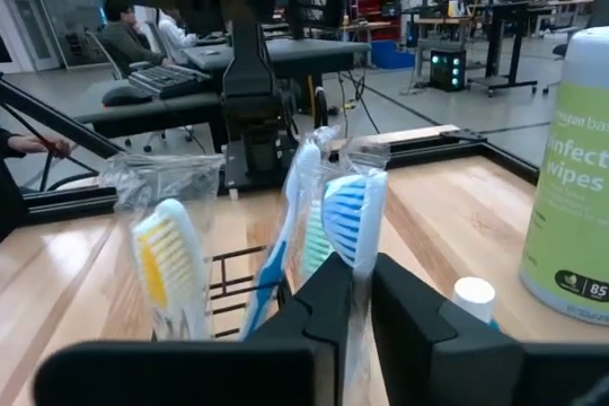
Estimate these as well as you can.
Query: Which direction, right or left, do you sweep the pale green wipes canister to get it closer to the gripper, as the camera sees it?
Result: left
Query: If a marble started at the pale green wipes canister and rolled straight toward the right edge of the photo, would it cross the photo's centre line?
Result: no
